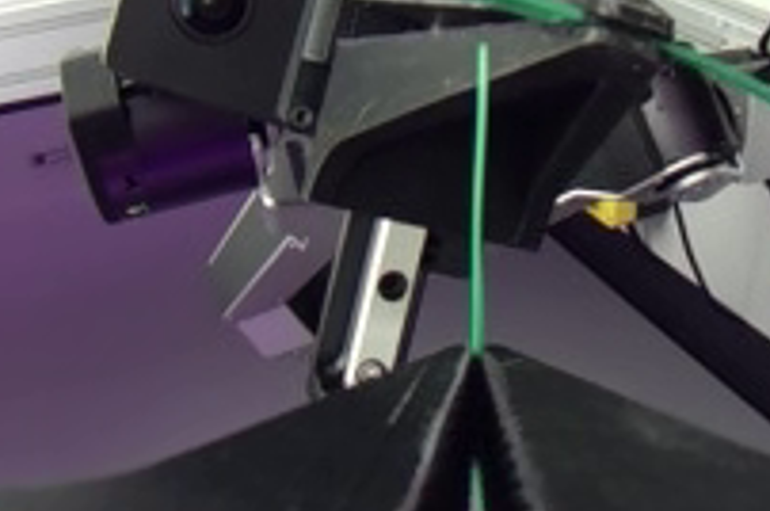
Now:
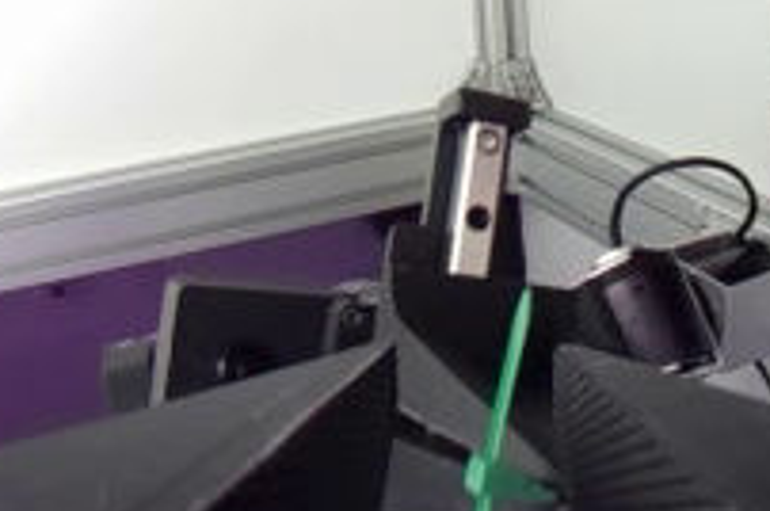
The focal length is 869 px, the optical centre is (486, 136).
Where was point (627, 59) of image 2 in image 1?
out of view
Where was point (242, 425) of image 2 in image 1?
on the gripper
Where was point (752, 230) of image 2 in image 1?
out of view
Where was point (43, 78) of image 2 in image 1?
out of view
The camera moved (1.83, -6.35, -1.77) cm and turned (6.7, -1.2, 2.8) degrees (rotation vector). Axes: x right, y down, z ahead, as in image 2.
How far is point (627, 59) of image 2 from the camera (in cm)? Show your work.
In image 1: out of view, so can't triangulate
Depth ≈ 67.5 cm
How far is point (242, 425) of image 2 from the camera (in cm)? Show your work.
In image 1: it moves with the camera, so can't triangulate
Depth ≈ 6.7 cm
